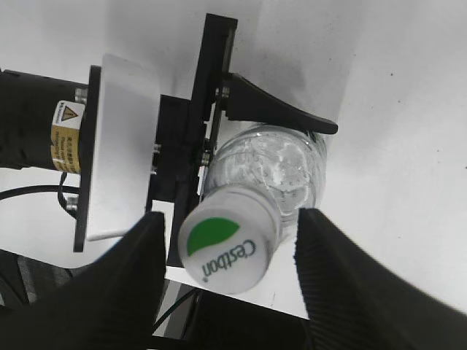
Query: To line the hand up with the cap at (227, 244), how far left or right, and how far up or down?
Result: I'd say 0.2 cm to the left and 0.4 cm down.
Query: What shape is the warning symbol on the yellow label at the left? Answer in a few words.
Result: A triangle
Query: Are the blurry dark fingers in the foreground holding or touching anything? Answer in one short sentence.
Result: They don't appear to be gripping anything, though a clear bottle is between them.
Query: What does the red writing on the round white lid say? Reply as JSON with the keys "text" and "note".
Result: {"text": "Cestbon", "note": "The writing is green, not red."}
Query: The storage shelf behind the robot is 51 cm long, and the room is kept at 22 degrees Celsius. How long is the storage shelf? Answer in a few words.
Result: 51 cm
